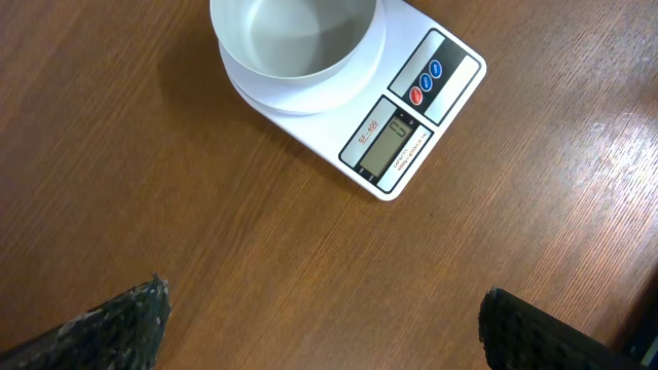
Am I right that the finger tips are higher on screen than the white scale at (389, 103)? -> no
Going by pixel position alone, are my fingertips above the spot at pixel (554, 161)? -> no
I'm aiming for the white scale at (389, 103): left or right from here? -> right
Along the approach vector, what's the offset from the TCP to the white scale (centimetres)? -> roughly 21.8 centimetres
